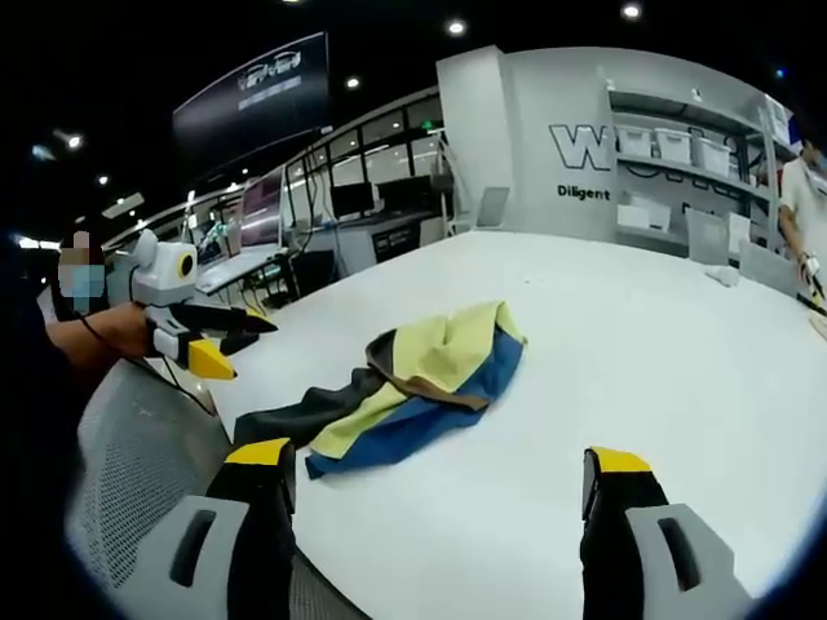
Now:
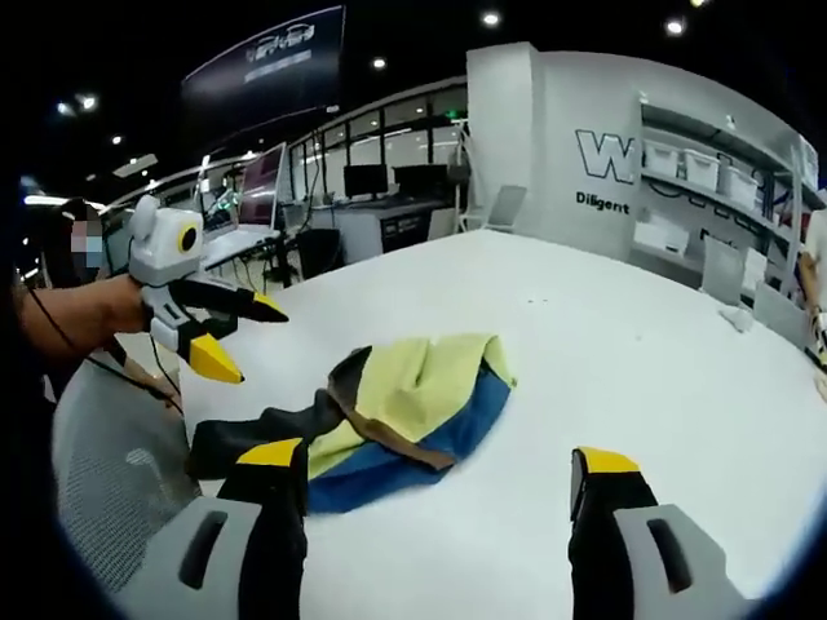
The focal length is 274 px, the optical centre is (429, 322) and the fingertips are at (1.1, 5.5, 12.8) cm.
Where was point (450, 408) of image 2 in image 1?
[477, 359]
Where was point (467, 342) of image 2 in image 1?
[480, 309]
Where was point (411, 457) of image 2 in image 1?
[451, 402]
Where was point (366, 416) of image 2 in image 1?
[404, 377]
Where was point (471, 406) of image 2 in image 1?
[493, 358]
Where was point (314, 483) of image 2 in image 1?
[369, 434]
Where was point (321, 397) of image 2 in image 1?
[357, 374]
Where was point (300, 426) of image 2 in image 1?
[340, 401]
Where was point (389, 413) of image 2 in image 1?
[426, 370]
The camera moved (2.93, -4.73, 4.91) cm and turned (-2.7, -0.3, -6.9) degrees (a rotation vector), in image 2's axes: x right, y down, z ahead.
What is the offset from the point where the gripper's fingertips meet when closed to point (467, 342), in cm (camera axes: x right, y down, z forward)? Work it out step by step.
Same point in image 1: (480, 309)
Lens distortion: small
Without the rotation = (480, 309) rotated by (2.7, 0.3, 6.9) degrees = (484, 302)
Parallax in y = 302 - 342 = -40 px
Pixels from centre = 302 - 322 = -20 px
Depth = (focal length * move down - pixels from centre * move ahead) / parallax = (274 * (-4.73) - (-20) * 4.91) / (-40) = (-1296.02 - (-98.2)) / (-40) = -1197.82 / (-40) = 29.9 cm
Right of the camera = (x - centre x) * depth / focal length = (467 - 429) * 29.9 / 274 = 4.1 cm
Down from the camera = (y - centre y) * depth / focal length = (342 - 322) * 29.9 / 274 = 2.2 cm
Offset = (right, down, depth) - fingertips = (4.1, 2.2, 29.9) - (1.1, 5.5, 12.8) = (3.0, -3.3, 17.1) cm
Between the fingers? no
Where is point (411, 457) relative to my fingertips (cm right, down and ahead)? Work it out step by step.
Same point in image 1: (451, 402)
Lens distortion: too large to triangulate
Depth: about 21.4 cm
Right of the camera: about -1.5 cm
Down from the camera: about 11.6 cm
Offset = (right, down, depth) - fingertips = (-1.5, 11.6, 21.4) - (1.1, 5.5, 12.8) = (-2.6, 6.1, 8.6) cm
Between the fingers? no
